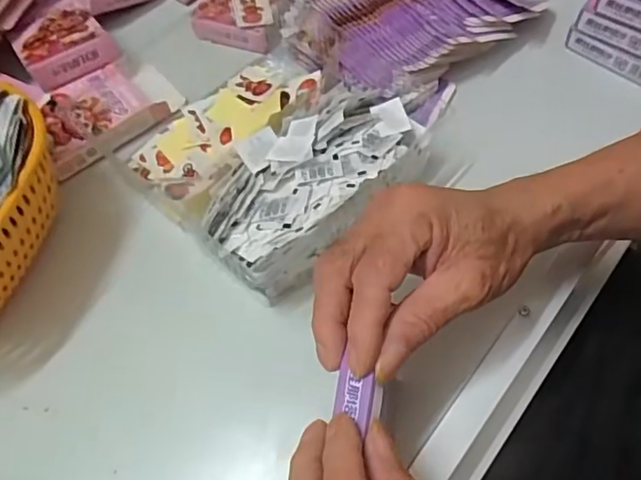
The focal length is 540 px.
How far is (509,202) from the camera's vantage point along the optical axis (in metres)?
0.288

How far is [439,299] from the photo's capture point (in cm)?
25.8

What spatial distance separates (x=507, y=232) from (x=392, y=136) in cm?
14.7

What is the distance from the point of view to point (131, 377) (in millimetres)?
374

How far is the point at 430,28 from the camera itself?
0.451 metres

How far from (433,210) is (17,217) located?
264mm

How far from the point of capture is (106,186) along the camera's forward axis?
44.9 centimetres

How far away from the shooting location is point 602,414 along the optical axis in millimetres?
379

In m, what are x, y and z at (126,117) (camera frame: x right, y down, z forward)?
(-0.145, -0.090, 0.456)

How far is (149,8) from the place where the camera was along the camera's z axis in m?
0.558

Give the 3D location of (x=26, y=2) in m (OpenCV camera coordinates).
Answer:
(-0.239, -0.192, 0.518)

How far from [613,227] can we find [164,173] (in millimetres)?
327

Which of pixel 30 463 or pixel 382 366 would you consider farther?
pixel 30 463

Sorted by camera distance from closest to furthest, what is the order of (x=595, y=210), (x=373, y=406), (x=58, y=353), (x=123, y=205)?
(x=373, y=406) < (x=595, y=210) < (x=58, y=353) < (x=123, y=205)

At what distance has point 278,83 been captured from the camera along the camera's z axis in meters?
0.492

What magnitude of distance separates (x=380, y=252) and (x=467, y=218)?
4.9 cm

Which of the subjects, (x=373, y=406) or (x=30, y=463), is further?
(x=30, y=463)

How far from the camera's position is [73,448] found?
1.168ft

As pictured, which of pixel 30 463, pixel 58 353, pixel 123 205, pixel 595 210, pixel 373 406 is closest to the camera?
pixel 373 406

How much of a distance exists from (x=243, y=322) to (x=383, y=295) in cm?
15.9

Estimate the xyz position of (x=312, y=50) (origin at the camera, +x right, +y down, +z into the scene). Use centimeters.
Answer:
(-0.3, -15.6, 48.6)

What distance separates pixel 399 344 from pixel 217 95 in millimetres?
306

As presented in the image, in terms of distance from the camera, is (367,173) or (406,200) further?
(367,173)
